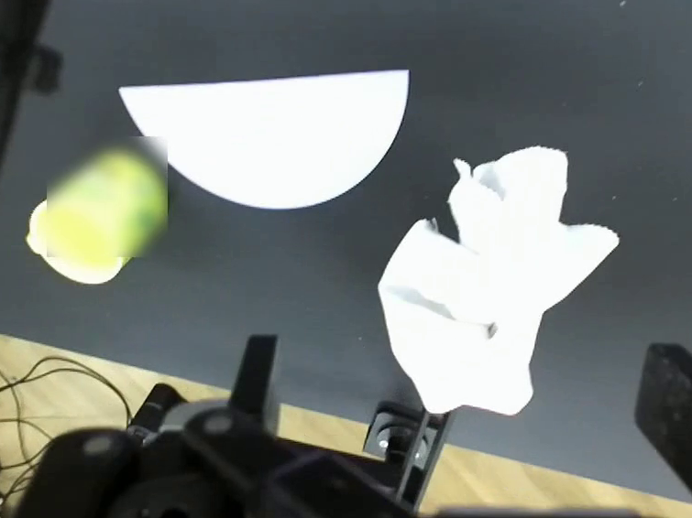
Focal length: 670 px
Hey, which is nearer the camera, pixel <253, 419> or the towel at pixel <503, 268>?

pixel <253, 419>

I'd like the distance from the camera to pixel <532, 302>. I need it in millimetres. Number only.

329

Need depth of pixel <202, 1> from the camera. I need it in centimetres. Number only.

54.2

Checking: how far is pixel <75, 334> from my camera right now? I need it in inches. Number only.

31.6

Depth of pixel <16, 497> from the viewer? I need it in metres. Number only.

2.613

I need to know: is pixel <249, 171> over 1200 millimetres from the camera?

No

